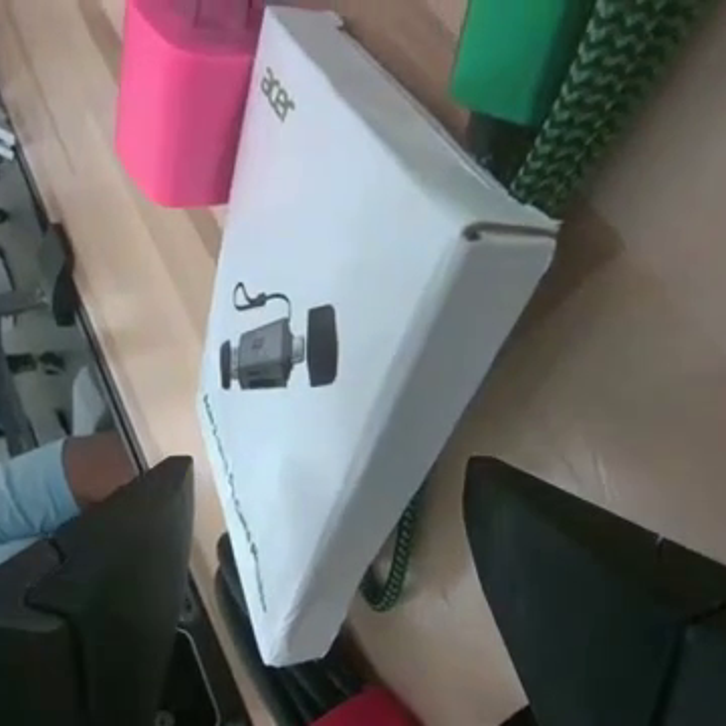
### Getting the pink block at (208, 91) to the white box at (357, 364) means moving it which way on screen, right or left?
Right

### To get to the pink block at (208, 91), what vertical direction in the photo does the white box at (357, 364) need to move in?
Up

